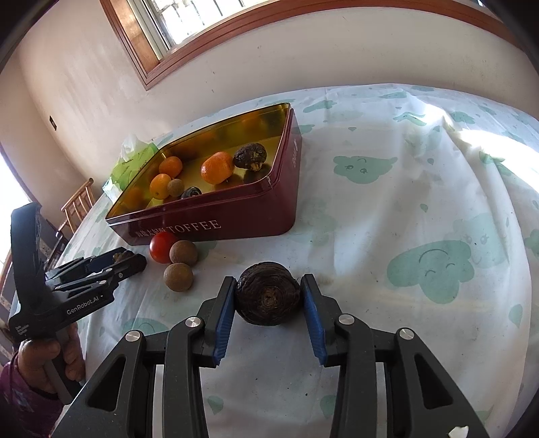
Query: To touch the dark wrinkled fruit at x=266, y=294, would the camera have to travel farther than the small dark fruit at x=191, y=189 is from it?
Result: no
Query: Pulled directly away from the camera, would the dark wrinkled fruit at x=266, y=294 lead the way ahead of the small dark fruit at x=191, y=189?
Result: no
